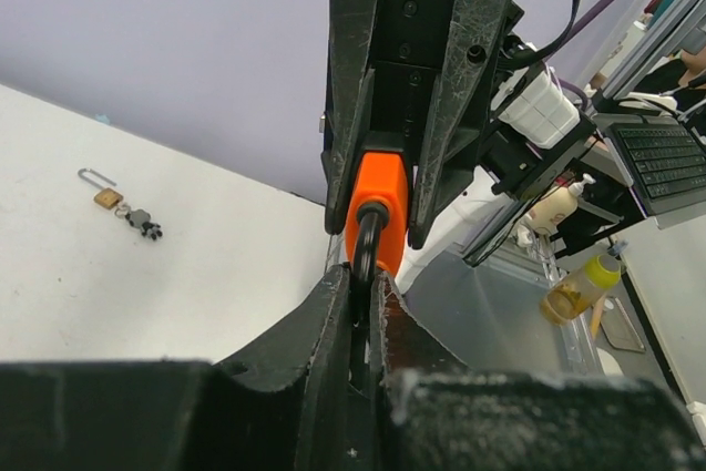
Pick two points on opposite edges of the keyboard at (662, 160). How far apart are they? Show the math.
True size ~ 14.2 cm
Edge pixels: (645, 124), (684, 206)
Size in the image = sqrt((684 - 645)**2 + (206 - 124)**2) = 91 px
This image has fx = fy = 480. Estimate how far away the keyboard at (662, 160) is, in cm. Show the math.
Distance = focal length * true size / size in the image = 480 * 14.2 / 91 = 74.9 cm
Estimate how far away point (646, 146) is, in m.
0.72
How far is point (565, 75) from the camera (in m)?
0.83
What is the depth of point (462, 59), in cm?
19.0
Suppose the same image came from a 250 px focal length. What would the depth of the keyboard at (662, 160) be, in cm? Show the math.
Distance = focal length * true size / size in the image = 250 * 14.2 / 91 = 39.0 cm
